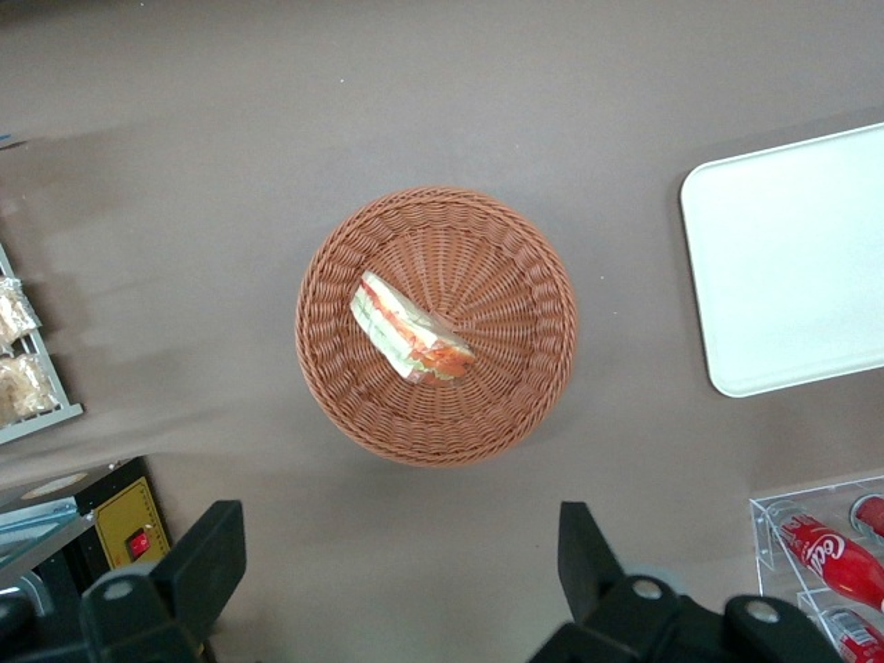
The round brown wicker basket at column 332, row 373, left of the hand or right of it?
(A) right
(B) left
B

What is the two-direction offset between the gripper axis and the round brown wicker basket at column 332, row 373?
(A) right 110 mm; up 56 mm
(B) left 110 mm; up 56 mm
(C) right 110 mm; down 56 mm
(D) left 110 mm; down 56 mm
D

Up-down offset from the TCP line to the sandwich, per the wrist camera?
up 2 mm

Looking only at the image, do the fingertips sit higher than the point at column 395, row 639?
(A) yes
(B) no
A

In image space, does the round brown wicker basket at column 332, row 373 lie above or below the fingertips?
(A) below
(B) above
B

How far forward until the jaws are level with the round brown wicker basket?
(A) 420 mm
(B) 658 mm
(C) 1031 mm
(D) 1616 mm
A

